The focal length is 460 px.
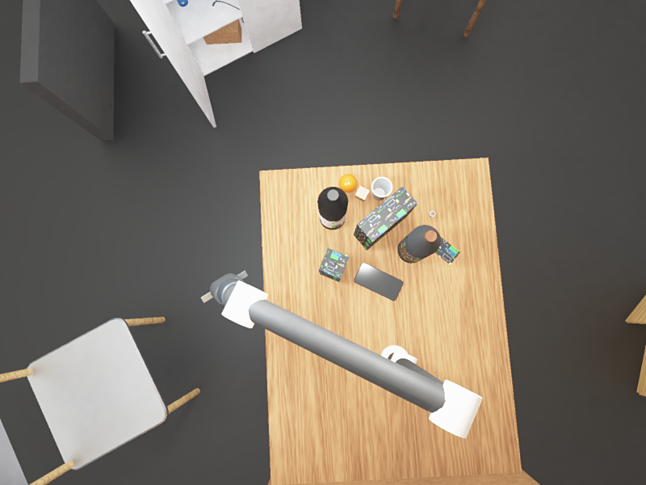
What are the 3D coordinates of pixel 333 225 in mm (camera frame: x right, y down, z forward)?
(34, -52, 1457)

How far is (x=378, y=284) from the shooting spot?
4.928 feet

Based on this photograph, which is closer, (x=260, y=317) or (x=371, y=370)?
(x=371, y=370)

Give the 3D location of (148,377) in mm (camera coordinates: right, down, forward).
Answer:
(-662, 509, 1745)

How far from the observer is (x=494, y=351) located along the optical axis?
1475mm

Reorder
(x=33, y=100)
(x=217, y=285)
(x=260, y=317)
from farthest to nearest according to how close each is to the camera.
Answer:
(x=33, y=100) → (x=217, y=285) → (x=260, y=317)

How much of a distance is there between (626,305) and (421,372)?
5.543ft

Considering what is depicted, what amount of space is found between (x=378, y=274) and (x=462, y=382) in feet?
1.42

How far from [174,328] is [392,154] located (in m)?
1.37

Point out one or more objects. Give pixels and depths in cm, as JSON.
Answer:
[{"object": "bottle", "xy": [419, 244], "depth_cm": 126.1}, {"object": "box", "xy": [333, 264], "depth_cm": 132.3}, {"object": "phone", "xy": [379, 281], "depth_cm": 150.3}]

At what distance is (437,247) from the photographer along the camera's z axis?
1279 mm

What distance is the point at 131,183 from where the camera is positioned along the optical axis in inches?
91.48

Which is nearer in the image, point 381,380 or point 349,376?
point 381,380

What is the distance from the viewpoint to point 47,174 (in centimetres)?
233.8

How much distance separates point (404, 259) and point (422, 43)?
1443 millimetres

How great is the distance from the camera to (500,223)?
2266mm

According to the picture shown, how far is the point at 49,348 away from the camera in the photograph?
7.281ft

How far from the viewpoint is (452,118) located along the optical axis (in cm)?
234.3
